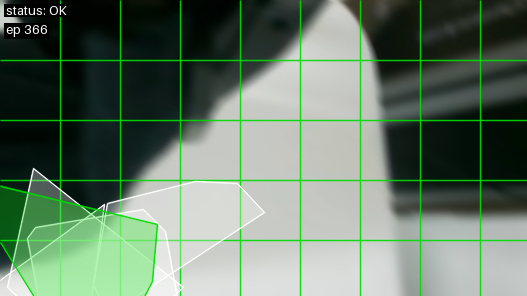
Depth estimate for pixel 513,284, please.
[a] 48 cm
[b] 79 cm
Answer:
a
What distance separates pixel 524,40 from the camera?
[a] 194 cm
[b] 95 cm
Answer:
b
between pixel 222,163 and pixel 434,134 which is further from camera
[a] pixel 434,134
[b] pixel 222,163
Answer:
a
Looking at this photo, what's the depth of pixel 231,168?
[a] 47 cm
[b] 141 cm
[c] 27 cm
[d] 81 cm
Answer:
c
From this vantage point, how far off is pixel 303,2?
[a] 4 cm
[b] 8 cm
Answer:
b
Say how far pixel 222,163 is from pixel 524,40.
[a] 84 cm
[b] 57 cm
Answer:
a
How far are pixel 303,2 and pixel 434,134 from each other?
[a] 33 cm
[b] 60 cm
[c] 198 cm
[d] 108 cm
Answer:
d
